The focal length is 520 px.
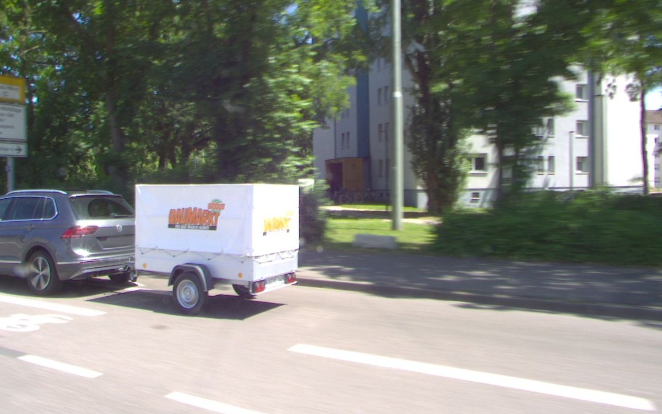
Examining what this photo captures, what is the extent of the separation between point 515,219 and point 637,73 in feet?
16.6

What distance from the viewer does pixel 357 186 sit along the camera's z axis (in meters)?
41.1

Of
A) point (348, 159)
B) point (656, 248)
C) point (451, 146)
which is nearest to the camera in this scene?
point (656, 248)

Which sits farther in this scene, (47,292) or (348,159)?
(348,159)

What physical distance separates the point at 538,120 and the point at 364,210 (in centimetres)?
2290

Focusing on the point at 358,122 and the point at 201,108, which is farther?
the point at 358,122

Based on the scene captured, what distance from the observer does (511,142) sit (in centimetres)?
1150

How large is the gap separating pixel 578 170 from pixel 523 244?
34254mm

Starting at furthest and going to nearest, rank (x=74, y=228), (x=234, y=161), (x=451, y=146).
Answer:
(x=451, y=146) > (x=234, y=161) > (x=74, y=228)

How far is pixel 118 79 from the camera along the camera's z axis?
1813 centimetres

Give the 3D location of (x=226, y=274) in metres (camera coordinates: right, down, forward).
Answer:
(-1.34, 0.83, 6.57)

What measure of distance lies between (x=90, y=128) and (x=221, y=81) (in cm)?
858

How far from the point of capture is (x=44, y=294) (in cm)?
788

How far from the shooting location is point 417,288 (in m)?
8.34

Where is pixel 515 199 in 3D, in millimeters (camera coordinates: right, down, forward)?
(4017, -169, 11815)

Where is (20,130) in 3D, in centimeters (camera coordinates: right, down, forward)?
(-1112, -264, 1761)

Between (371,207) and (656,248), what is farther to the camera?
(371,207)

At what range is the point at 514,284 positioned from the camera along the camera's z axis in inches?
339

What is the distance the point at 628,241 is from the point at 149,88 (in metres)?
14.5

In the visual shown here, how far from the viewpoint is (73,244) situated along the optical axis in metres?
7.51

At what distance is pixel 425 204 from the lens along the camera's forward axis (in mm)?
34817

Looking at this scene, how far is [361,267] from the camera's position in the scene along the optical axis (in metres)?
10.3

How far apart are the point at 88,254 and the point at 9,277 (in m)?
3.28
